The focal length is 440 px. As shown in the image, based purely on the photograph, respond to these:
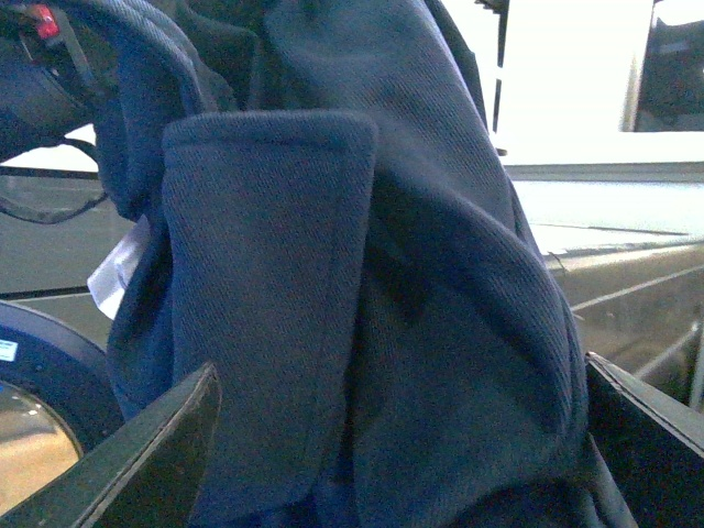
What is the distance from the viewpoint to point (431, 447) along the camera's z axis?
10.3 cm

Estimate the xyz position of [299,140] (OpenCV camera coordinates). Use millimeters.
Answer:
(-12, -31, 104)

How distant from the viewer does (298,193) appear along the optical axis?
0.351ft

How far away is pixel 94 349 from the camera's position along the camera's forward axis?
56.3 cm

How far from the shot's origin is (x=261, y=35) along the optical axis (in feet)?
0.474

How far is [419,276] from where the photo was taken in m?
0.113

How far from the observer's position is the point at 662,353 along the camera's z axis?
445 millimetres

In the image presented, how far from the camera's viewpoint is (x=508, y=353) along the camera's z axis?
0.311 ft

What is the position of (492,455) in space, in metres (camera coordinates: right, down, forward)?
(0.029, 0.039, 0.090)

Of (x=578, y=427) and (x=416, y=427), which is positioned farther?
(x=416, y=427)

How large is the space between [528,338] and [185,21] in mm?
140

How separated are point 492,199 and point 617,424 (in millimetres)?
54

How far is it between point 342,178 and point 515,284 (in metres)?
0.045

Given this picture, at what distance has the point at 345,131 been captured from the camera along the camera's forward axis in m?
0.100

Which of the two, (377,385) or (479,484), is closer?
(479,484)

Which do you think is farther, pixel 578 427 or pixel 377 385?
pixel 377 385

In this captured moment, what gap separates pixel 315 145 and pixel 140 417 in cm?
6.8

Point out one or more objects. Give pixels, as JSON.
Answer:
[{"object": "clothes", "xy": [363, 297]}]
